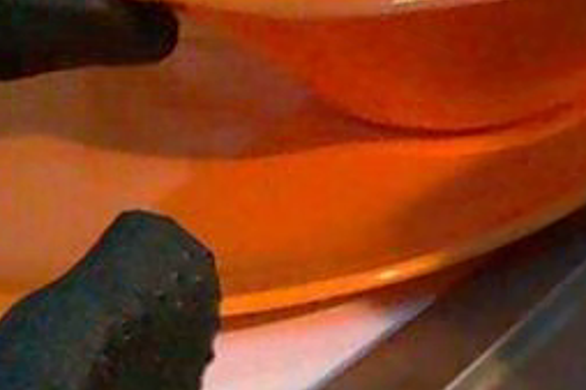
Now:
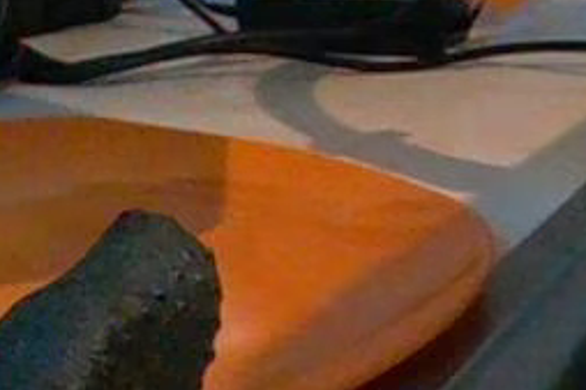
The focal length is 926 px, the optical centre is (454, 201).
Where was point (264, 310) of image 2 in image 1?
[407, 166]
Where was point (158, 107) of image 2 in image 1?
out of view
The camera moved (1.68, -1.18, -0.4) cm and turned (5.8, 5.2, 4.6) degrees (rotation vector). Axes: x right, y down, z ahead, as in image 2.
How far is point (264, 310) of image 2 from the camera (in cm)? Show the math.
In image 1: (407, 166)
Lens distortion: small
Without the rotation = (407, 166) rotated by (-5.8, -5.2, -4.6) degrees = (323, 267)
Parallax in x = 323 − 264 = 59 px
Pixels from centre = 323 − 454 = -131 px
Depth = (focal length × move right − pixels from centre × move ahead) ÷ parallax = (926 × 1.68 − (-131) × (-0.4)) ÷ 59 = (1555.68 − 52.4) ÷ 59 = 1503.28 ÷ 59 = 25.5 cm
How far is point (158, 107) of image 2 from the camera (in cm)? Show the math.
In image 1: out of view, so can't triangulate
Estimated depth ≈ 46.2 cm
